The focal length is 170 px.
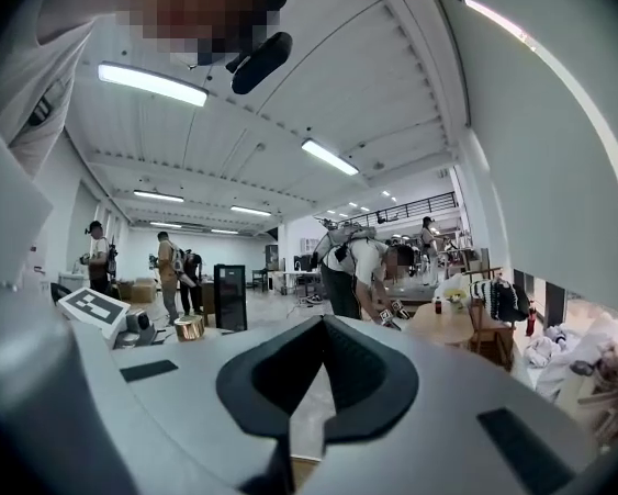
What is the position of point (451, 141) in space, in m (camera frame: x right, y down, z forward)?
(2.234, -1.664, 1.767)

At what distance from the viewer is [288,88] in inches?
54.93

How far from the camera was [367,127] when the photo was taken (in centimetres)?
199.7

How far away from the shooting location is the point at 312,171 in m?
3.275

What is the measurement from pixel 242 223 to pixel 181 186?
214.5 cm

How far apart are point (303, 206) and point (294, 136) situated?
2823 millimetres

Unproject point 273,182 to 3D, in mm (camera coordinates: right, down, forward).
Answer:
(-836, -1497, 3682)

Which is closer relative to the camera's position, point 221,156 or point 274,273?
point 221,156

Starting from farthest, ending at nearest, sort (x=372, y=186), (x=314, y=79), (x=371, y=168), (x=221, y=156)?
(x=372, y=186), (x=371, y=168), (x=221, y=156), (x=314, y=79)

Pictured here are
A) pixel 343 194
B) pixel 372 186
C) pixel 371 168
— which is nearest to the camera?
pixel 371 168

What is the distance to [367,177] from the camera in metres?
3.502

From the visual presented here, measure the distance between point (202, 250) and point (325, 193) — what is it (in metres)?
4.303

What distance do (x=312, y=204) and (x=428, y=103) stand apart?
3.790 m

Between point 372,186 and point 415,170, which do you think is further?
point 372,186

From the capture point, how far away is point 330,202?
14.330ft

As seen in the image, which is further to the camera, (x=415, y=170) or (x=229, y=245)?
(x=229, y=245)

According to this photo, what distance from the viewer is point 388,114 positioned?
1702 millimetres

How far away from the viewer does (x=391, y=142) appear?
2263 mm

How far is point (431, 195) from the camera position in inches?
197.43

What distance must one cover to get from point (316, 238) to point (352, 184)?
78.41 inches

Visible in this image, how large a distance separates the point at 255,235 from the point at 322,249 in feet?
13.597

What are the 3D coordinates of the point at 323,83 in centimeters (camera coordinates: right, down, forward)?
(11.7, -178.6, 133.7)

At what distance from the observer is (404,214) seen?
209.34 inches
